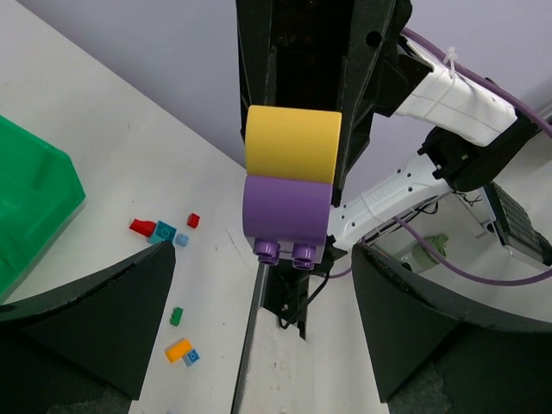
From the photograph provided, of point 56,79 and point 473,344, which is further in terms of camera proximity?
point 56,79

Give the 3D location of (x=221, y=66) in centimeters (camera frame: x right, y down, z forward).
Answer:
(-11.3, -30.0, 70.8)

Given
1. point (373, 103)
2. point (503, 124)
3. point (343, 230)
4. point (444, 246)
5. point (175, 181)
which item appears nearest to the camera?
point (373, 103)

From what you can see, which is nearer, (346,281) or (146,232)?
(146,232)

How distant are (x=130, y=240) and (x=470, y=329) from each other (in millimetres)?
495

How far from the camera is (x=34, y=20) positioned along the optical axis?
0.628 metres

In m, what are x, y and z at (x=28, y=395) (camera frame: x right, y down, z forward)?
(-0.049, 0.037, 0.067)

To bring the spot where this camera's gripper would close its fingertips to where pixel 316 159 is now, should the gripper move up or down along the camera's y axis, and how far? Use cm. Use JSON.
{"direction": "up", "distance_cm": 3.4}

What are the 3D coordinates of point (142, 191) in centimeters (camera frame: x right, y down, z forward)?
(-22.0, -3.0, 56.0)

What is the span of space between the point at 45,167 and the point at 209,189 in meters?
0.304

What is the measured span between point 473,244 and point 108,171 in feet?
3.591

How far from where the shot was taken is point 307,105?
8.14 inches

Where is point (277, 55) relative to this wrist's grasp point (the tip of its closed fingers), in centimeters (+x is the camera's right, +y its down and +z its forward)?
(0.7, -10.5, 4.1)

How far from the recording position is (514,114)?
399 millimetres

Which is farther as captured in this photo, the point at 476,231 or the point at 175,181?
the point at 476,231

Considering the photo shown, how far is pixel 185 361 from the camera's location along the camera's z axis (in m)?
0.434

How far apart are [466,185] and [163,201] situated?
18.48 inches

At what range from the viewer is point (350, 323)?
2.390 ft

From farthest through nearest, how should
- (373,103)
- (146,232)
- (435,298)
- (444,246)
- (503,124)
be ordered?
(444,246)
(146,232)
(503,124)
(373,103)
(435,298)

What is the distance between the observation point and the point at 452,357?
0.066 m

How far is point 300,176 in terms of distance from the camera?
4.63 inches

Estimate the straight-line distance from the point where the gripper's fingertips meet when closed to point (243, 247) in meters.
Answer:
0.497

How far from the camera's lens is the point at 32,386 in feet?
0.217

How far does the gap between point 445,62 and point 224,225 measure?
0.440 meters

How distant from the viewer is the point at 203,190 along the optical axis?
0.663 metres

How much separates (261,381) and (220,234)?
25.8 centimetres

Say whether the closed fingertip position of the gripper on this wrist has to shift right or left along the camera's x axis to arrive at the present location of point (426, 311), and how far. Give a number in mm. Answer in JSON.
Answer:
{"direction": "right", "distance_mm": 41}
